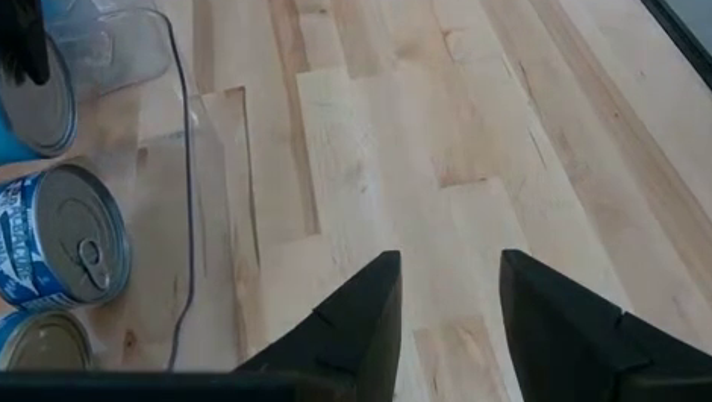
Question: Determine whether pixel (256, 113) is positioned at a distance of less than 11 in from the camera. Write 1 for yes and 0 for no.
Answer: 0

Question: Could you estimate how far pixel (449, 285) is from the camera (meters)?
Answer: It's about 0.309 m away.

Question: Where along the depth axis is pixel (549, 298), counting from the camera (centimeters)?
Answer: It's roughly 7.8 cm from the lens.

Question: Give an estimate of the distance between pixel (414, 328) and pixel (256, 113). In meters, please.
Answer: 0.216 m

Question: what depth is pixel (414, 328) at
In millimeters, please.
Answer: Somewhere near 300 mm.

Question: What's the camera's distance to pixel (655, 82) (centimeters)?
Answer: It's roughly 36.5 cm from the lens.

